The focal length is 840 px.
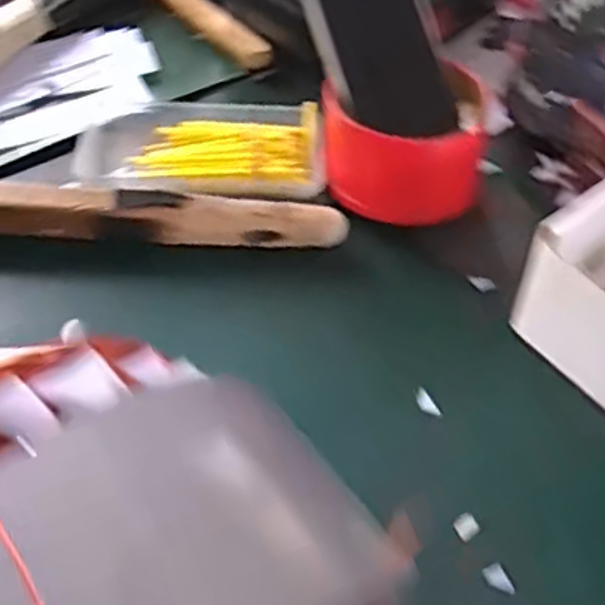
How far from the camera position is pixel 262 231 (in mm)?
501

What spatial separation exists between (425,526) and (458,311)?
11.9 cm

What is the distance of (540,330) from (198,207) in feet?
0.676

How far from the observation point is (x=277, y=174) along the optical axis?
53.1 centimetres

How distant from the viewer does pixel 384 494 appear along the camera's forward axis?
18.70 inches

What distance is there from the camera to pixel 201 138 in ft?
1.802

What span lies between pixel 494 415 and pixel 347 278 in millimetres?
117

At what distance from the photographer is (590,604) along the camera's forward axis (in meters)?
0.457

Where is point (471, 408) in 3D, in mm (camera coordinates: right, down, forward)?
(94, 56, 470)

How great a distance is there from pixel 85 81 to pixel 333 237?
232mm

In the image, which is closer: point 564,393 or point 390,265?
point 564,393

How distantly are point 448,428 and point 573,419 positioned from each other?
0.067 metres

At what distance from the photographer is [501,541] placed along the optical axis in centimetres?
46.6

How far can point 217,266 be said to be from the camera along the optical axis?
519 mm

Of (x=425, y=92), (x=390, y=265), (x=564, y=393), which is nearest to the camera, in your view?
(x=564, y=393)

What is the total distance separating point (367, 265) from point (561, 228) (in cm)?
13.1

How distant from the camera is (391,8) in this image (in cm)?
57.8

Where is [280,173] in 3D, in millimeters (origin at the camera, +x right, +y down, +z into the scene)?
(-14, -84, 532)

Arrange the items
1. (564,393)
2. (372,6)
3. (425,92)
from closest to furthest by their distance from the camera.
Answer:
(564,393) → (372,6) → (425,92)

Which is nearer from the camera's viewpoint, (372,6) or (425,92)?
(372,6)

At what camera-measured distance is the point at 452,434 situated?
47.1 cm

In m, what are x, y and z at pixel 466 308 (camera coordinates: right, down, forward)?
(0.096, 0.002, 0.492)
